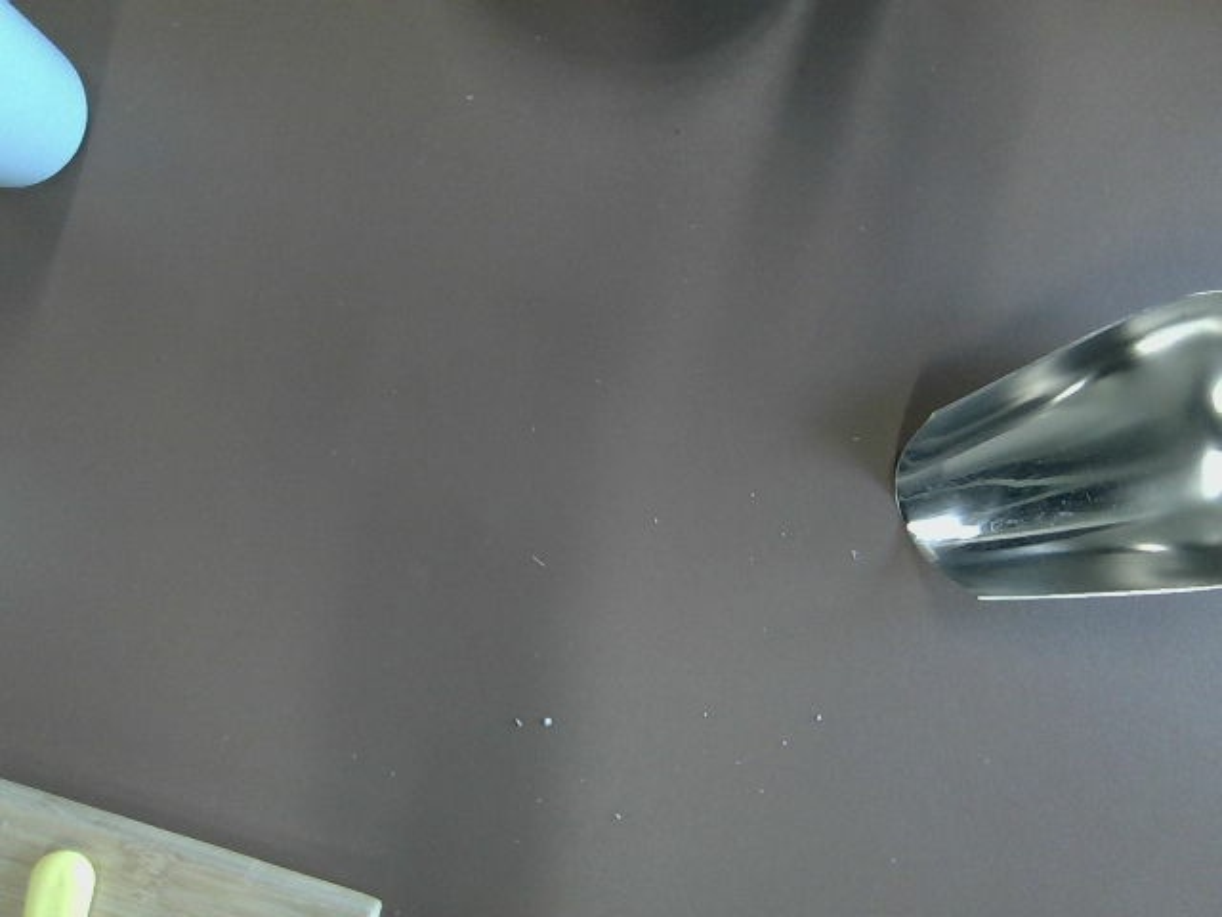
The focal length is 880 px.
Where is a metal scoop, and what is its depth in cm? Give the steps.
Position in the image: (1070, 469)
Endpoints: (1058, 348), (1058, 598)
Size in the image = 598 − 348 = 250 px
Physical size ≈ 9.0 cm
Distance = focal length × physical size / size in the image = 880 × 9.0 / 250 = 31.7 cm
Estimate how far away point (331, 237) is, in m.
0.33
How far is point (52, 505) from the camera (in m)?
0.34
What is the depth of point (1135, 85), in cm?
32.6
